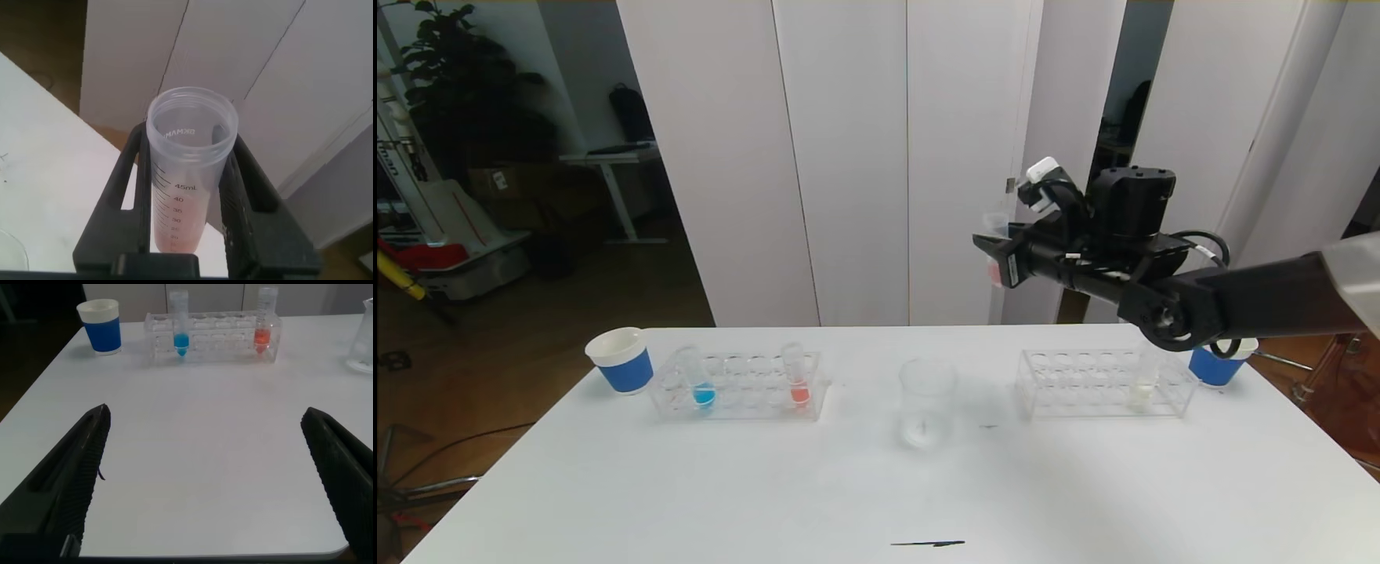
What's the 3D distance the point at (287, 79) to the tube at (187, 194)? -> Approx. 84 cm.
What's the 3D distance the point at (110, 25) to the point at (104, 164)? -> Approx. 88 cm.
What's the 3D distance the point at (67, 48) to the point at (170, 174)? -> Approx. 228 cm.
